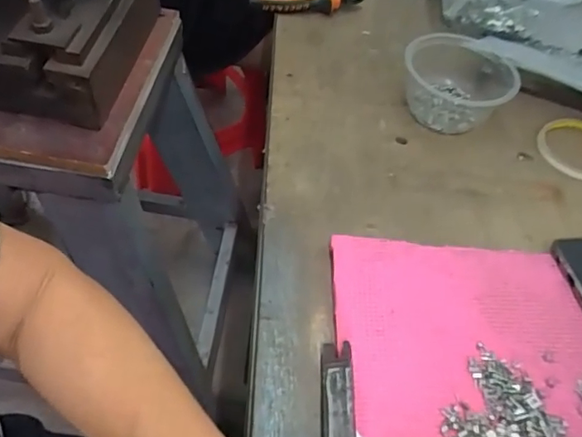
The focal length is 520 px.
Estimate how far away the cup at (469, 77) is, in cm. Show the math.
Endpoints: (404, 83), (520, 83)
Physical span ≈ 12.7 cm
Span in pixels = 520 − 404 = 116 px
Distance = focal length × physical span / span in pixels = 520 × 12.7 / 116 = 56.9 cm
